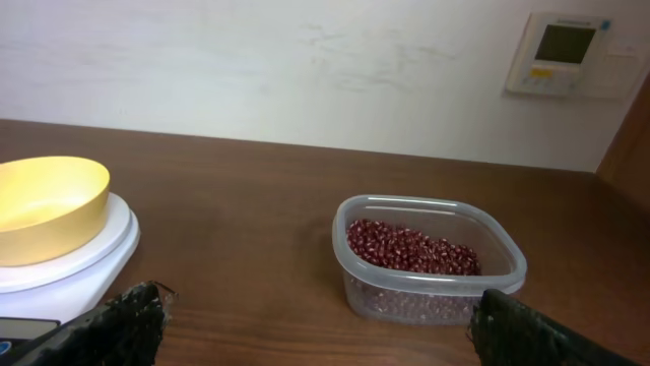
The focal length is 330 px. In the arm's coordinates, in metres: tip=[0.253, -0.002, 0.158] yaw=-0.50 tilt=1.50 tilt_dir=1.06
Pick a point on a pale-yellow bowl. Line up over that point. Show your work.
Pale-yellow bowl: pixel (53, 186)
Where the gripper would land: below the image
Error right in the image ≈ -0.264 m
Error up in the image ≈ 0.218 m
Image right, in the arm's axes = (cos(yaw), sin(yaw)) = (cos(-0.50), sin(-0.50)) = (0.878, -0.479)
Image up, in the arm's axes = (-sin(yaw), cos(yaw)) = (0.479, 0.878)
Move = error right · image right + error up · image up = -0.264 · (0.878, -0.479) + 0.218 · (0.479, 0.878) = (-0.127, 0.318) m
Target = tip + move = (0.253, -0.002) + (-0.127, 0.318) = (0.126, 0.316) m
Distance to move = √((-0.127)² + 0.318²) = 0.342 m
Lined up before the move (within 0.02 m)? 0.342 ≥ 0.02, so no
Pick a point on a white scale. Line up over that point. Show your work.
White scale: pixel (53, 289)
Where the gripper would land: below the image
Error right in the image ≈ -0.207 m
Error up in the image ≈ 0.123 m
Image right, in the arm's axes = (cos(yaw), sin(yaw)) = (cos(-0.50), sin(-0.50)) = (0.878, -0.479)
Image up, in the arm's axes = (-sin(yaw), cos(yaw)) = (0.479, 0.878)
Move = error right · image right + error up · image up = -0.207 · (0.878, -0.479) + 0.123 · (0.479, 0.878) = (-0.123, 0.207) m
Target = tip + move = (0.253, -0.002) + (-0.123, 0.207) = (0.130, 0.205) m
Distance to move = √((-0.123)² + 0.207²) = 0.241 m
Lined up before the move (within 0.02 m)? 0.241 ≥ 0.02, so no
